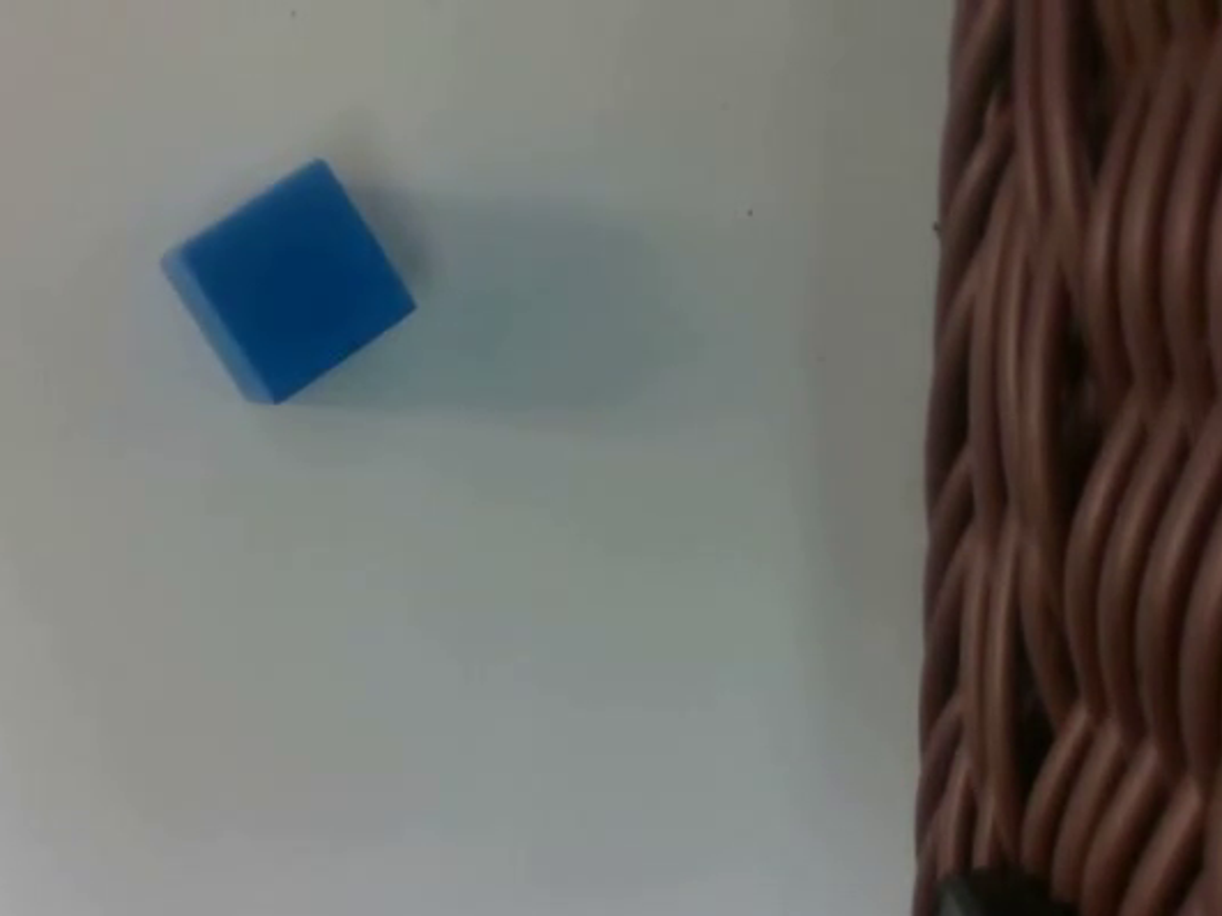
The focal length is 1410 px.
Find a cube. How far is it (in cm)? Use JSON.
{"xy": [288, 279], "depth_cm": 24.2}
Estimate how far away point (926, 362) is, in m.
0.317
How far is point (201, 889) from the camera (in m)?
0.271
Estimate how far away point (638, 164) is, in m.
0.289
